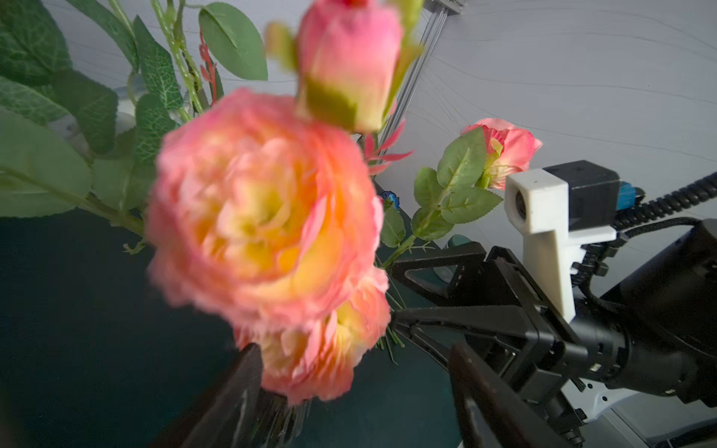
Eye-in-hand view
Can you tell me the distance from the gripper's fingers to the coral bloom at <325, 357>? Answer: 1.6 centimetres.
